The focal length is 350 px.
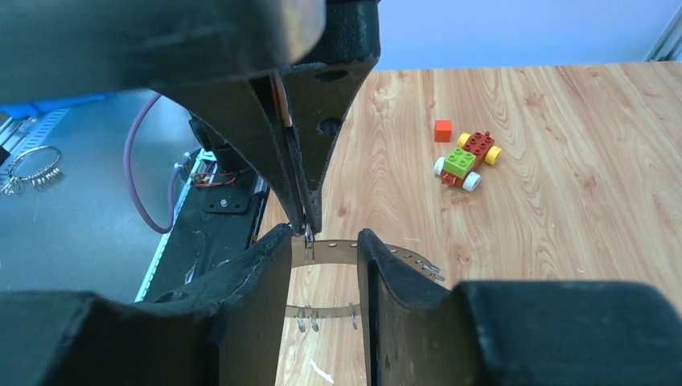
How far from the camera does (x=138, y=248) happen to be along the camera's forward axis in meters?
0.490

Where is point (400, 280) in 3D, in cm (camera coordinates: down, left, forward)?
(2.2, -1.6, 8.5)

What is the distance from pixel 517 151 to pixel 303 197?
0.491m

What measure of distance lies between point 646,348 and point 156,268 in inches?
20.55

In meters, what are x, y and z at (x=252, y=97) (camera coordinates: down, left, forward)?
(-0.024, 0.021, 0.087)

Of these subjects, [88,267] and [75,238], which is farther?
[75,238]

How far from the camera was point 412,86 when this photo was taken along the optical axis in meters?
0.657

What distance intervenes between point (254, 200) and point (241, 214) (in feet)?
0.095

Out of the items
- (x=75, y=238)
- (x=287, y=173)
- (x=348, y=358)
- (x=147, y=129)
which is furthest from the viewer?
(x=147, y=129)

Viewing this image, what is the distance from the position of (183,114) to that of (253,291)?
0.668 metres

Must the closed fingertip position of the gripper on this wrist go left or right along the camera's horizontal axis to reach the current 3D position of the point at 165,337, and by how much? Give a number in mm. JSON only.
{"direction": "left", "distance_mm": 18}

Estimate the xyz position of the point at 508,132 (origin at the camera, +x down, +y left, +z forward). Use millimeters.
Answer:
(-96, -279, 560)

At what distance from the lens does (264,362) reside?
0.094 m

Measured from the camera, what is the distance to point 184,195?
0.542 m

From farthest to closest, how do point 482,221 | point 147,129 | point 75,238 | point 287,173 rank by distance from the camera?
point 147,129
point 75,238
point 482,221
point 287,173

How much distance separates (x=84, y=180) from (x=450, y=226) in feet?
1.975

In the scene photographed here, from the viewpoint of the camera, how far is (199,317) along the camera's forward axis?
0.172 feet

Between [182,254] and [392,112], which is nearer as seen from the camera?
[182,254]

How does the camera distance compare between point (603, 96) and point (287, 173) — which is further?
point (603, 96)

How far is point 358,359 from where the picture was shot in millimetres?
375

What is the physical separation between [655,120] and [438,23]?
39.2cm

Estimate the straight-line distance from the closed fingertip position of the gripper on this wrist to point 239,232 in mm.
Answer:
369

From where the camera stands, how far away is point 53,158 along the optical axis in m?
0.628

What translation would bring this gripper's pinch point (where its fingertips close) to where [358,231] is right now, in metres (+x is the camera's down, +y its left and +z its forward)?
(0.037, -0.035, 0.325)

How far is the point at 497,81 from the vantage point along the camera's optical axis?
642mm

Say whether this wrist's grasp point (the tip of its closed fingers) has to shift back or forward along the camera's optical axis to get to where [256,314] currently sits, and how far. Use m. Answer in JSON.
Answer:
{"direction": "back", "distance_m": 0.063}

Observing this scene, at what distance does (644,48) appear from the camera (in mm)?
666
